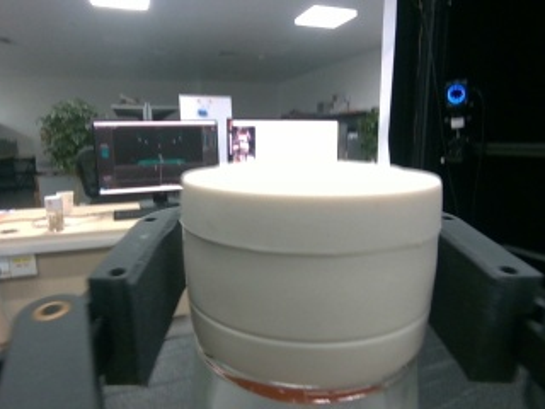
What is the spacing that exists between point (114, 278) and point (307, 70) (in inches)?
207.46

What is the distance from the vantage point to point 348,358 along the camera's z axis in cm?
6.5

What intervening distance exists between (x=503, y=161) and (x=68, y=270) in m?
1.494

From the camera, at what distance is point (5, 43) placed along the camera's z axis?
3405mm

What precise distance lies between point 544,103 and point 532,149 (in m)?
0.127

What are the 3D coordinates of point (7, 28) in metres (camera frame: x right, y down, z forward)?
(-2.327, -1.550, 3.192)

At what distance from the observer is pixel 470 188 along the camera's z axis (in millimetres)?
1225

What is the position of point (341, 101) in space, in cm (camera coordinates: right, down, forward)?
(89.6, -134.0, 484.2)

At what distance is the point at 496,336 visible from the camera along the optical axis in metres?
0.071

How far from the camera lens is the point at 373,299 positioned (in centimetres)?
6.4

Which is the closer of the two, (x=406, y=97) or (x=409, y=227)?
(x=409, y=227)

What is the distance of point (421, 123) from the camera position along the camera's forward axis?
127.5 cm

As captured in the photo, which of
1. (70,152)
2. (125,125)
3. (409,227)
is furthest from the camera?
(70,152)

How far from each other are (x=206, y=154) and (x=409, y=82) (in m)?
1.123

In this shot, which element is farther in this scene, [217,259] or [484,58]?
[484,58]

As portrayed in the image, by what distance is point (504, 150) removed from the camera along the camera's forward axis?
1.135 meters

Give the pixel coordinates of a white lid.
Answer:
(310, 256)

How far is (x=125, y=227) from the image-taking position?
1384 millimetres
